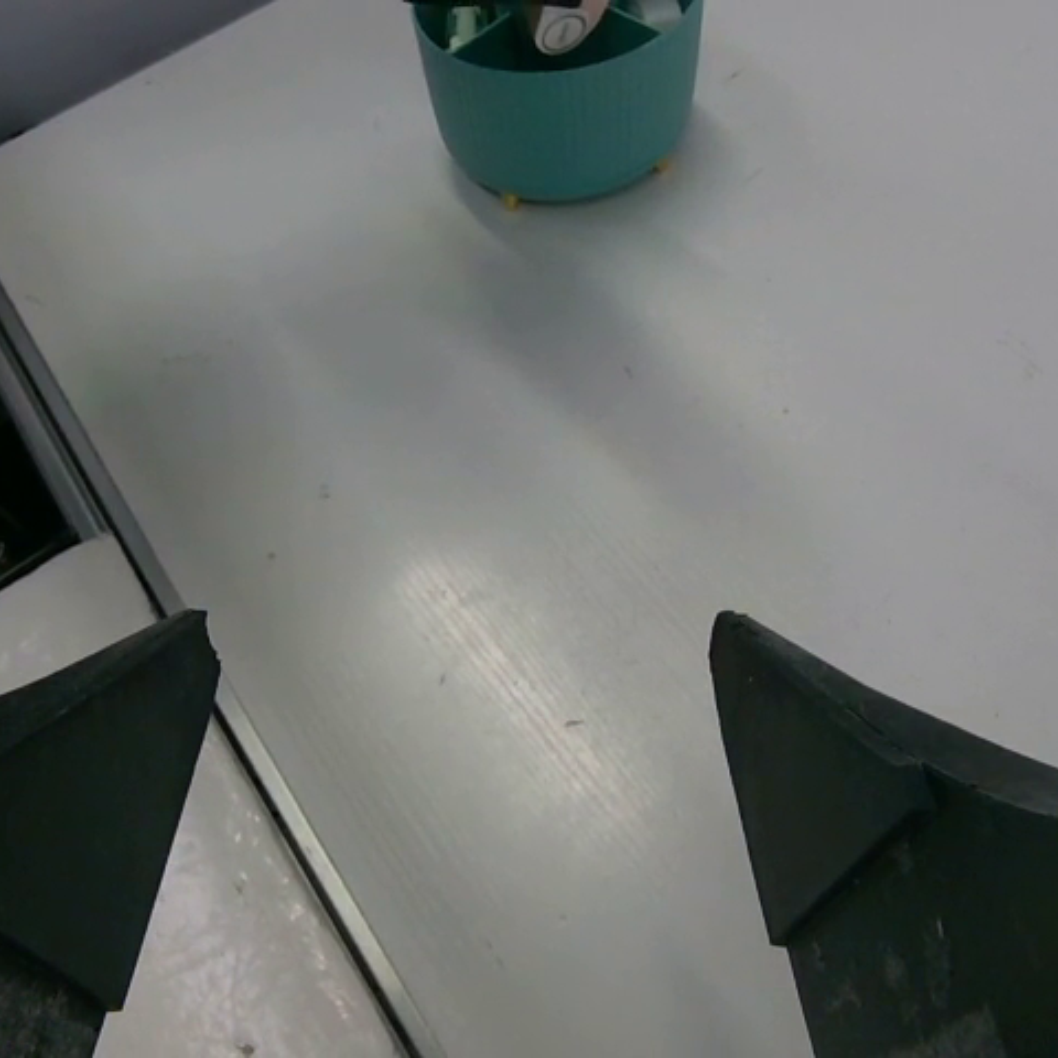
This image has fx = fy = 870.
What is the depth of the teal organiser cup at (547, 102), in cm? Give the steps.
Physical span: about 13.5 cm
Opposite edges: (432, 105), (690, 100)
Span in the image = sqrt((690 - 432)^2 + (105 - 100)^2) = 258 px
Depth = focal length * physical span / span in the image = 870 * 13.5 / 258 = 45.5 cm
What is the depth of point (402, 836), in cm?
33.8
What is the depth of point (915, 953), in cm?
7.7
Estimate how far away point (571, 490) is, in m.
0.40
